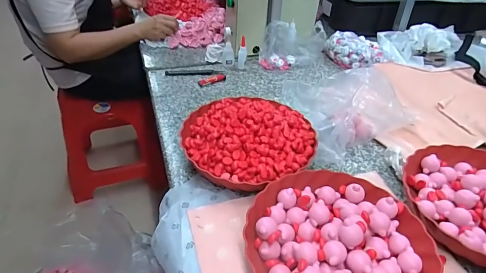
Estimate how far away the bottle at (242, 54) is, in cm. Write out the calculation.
Edges: (243, 35), (241, 69)
Actual span ≈ 9.3 cm
Span in pixels = √((243 − 241)² + (69 − 35)²) = 34 px
Focal length ≈ 320 px
Distance from the camera = focal length × actual span / span in pixels = 320 × 9.3 / 34 = 87.5 cm
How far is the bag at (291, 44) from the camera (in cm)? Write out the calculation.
Edges: (262, 45), (324, 45)
Actual span ≈ 17.9 cm
Span in pixels = 324 − 262 = 62 px
Distance from the camera = focal length × actual span / span in pixels = 320 × 17.9 / 62 = 92.4 cm
